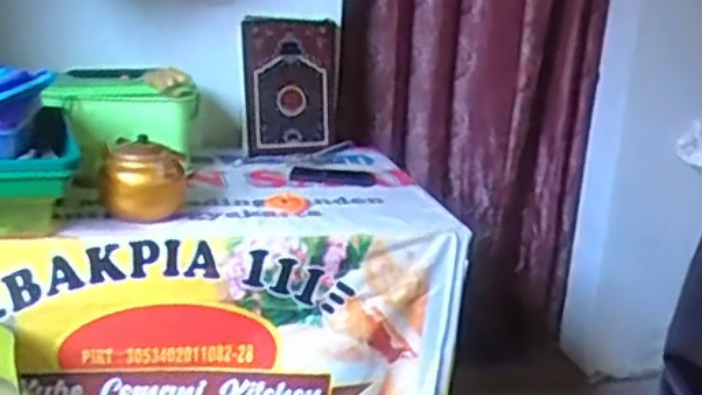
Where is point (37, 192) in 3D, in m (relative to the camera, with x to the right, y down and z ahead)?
(-0.458, -0.008, 1.210)

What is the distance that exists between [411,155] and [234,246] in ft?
2.76

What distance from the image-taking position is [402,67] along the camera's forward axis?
2.02 m

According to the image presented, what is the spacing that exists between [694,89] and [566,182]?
1.259 feet

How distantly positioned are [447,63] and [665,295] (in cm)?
83.9

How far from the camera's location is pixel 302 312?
138.8 cm

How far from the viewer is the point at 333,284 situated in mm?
1383

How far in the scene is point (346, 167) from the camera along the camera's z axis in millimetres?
1746

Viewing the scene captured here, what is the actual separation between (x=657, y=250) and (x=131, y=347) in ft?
4.68

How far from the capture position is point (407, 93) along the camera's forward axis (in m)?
2.04

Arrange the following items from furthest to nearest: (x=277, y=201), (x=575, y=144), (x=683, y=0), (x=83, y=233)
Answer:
(x=575, y=144)
(x=683, y=0)
(x=277, y=201)
(x=83, y=233)

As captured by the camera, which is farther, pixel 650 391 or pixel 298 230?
pixel 650 391

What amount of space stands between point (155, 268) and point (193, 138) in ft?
1.38

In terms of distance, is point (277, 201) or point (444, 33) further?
point (444, 33)

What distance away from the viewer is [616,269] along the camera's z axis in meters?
2.18

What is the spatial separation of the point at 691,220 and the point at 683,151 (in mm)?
196

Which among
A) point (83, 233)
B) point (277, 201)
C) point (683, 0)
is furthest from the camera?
point (683, 0)

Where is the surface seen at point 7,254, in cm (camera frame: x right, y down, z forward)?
(-52.3, 8.7, 125.9)

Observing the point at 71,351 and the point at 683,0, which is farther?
the point at 683,0

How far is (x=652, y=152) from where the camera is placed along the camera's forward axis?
2.12 m

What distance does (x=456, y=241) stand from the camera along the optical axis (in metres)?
1.42

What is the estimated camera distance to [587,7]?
2102 mm

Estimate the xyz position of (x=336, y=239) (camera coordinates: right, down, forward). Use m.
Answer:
(-0.023, 0.068, 1.350)
